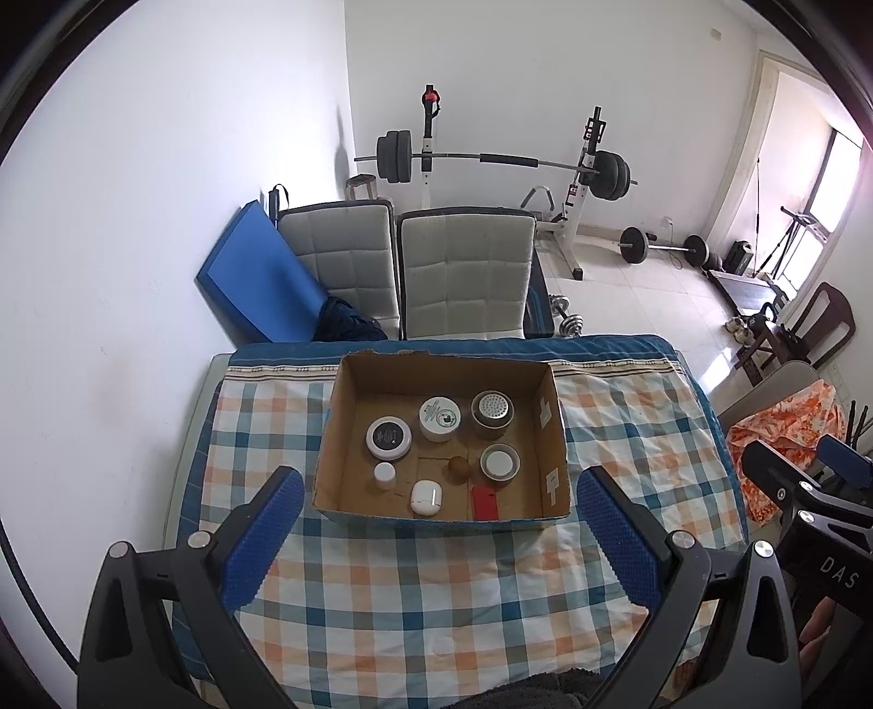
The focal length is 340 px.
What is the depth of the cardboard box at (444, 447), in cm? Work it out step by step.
True span ≈ 25.9 cm
Edges: (440, 522), (450, 356)
Span in pixels = √((450 − 440)² + (522 − 356)²) = 166 px
Distance from the camera = focal length × true span / span in pixels = 340 × 25.9 / 166 = 53.0 cm
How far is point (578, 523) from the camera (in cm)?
46.4
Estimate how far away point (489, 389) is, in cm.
57.8
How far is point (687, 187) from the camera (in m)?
1.824
